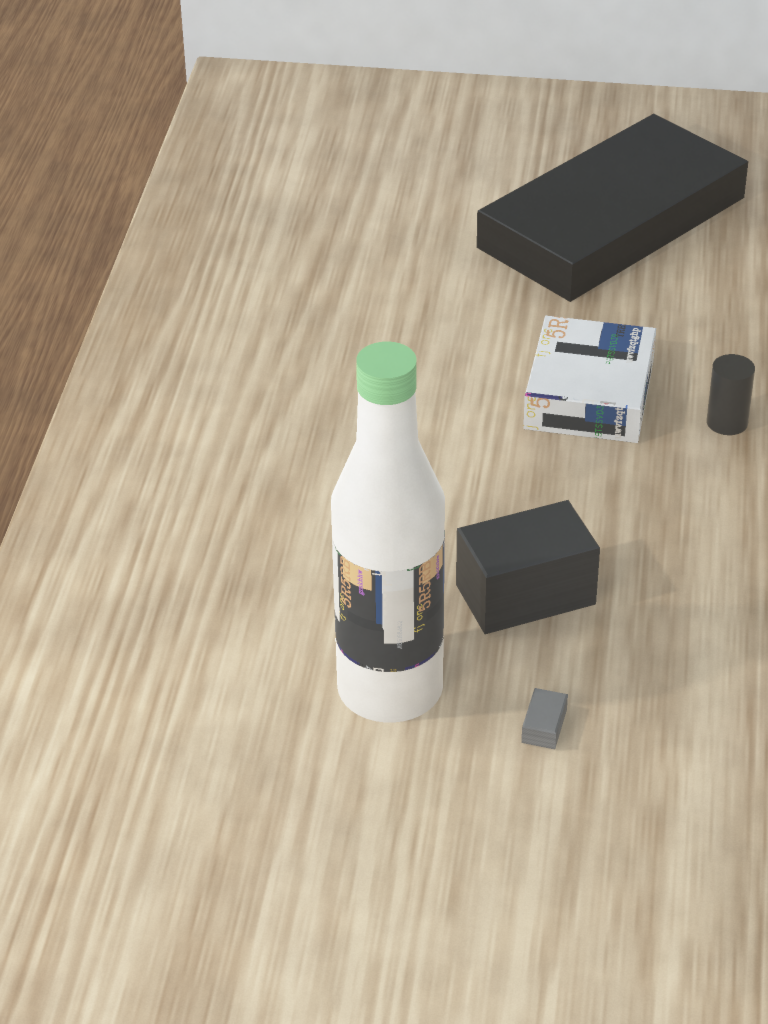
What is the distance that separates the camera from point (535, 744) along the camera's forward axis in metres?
1.22

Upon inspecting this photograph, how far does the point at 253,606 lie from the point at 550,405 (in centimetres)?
24.3

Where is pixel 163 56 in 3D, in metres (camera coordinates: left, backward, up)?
(0.353, -3.545, 0.730)

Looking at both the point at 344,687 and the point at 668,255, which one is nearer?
the point at 344,687

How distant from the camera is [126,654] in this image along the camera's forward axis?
127.3 cm

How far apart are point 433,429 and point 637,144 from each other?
1.070 ft

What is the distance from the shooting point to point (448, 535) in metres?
1.35

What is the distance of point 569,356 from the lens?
143.2 centimetres

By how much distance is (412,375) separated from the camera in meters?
1.10

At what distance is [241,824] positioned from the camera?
3.860 feet

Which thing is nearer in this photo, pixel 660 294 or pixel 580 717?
pixel 580 717

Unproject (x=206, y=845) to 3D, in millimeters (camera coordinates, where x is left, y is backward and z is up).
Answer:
(94, -1166, -176)

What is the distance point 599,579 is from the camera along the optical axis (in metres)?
1.32

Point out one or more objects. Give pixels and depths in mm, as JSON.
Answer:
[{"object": "bottle", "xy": [388, 550], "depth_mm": 1145}, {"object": "block", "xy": [544, 718], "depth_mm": 1212}]

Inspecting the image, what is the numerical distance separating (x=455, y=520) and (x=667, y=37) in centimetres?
54.3

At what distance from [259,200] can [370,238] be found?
96 mm

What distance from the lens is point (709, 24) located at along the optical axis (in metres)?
1.70

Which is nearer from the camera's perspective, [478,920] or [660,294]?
[478,920]
